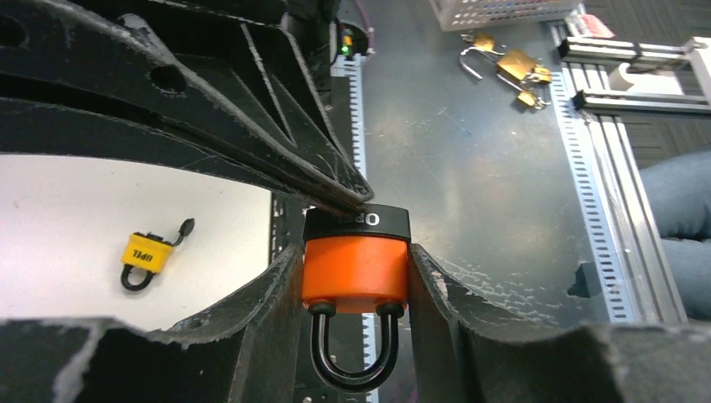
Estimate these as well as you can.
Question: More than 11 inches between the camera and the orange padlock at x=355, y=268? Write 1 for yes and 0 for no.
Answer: 0

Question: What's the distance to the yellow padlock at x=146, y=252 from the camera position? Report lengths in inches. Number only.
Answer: 16.5

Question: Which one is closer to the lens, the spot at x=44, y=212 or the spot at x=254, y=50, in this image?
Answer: spot at x=254, y=50

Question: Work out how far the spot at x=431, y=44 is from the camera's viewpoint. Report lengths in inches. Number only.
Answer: 24.6

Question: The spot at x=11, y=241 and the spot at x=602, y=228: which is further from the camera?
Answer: spot at x=602, y=228

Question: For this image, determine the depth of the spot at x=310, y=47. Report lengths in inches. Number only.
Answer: 21.7

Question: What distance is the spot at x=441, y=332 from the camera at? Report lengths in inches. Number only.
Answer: 3.2

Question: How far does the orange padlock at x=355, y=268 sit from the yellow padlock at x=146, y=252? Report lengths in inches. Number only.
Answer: 14.9

